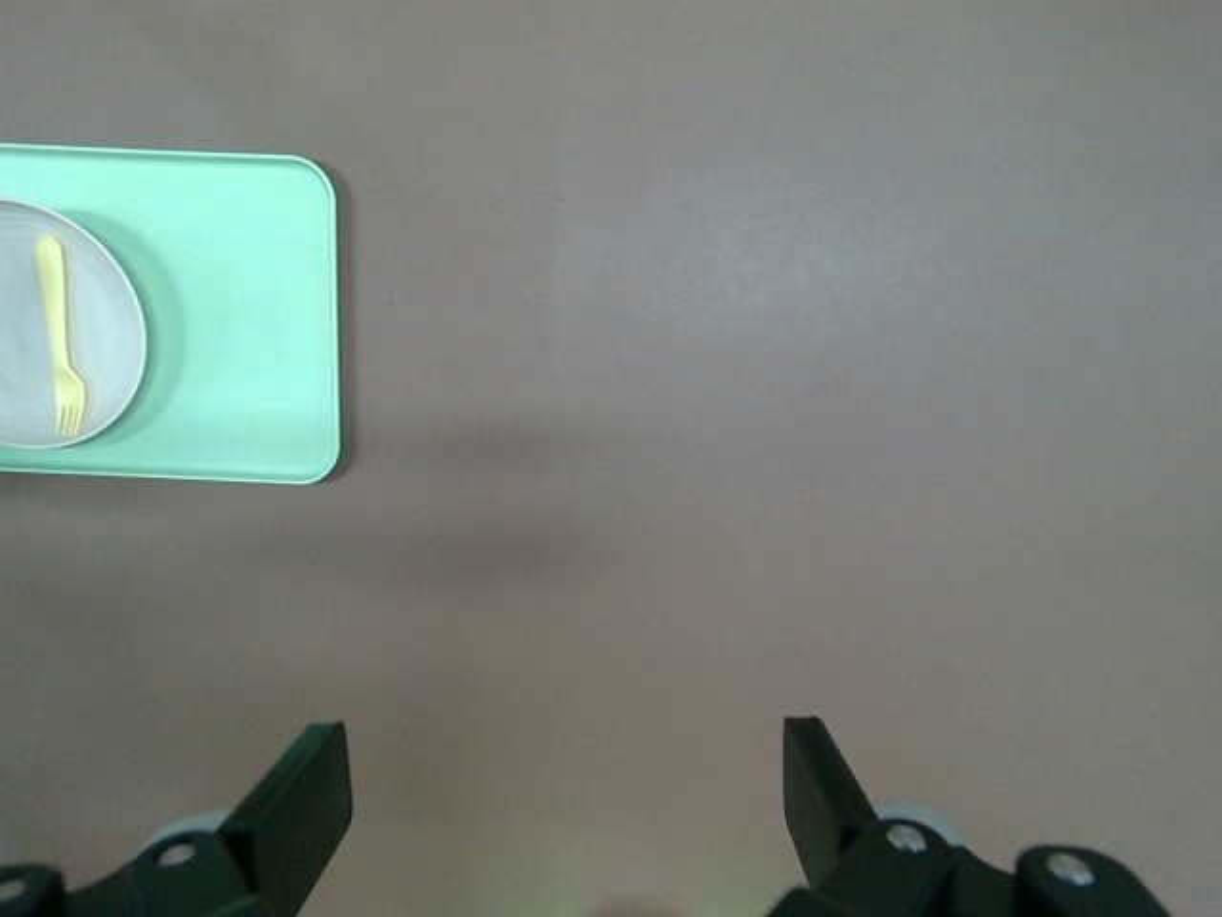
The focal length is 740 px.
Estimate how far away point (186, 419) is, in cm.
62.3
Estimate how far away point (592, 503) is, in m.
0.630
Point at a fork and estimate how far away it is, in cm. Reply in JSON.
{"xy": [52, 272], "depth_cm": 60.0}
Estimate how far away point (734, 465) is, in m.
0.621
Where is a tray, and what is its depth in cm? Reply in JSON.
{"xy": [222, 237], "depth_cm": 59.9}
